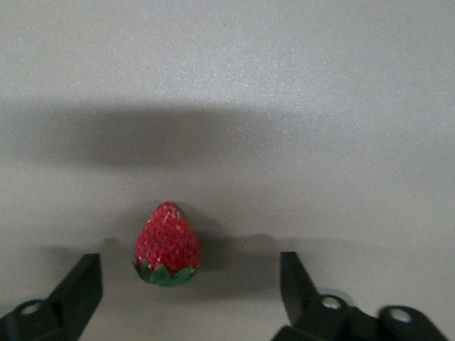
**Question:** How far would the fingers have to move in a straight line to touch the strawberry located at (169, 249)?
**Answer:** 2 centimeters

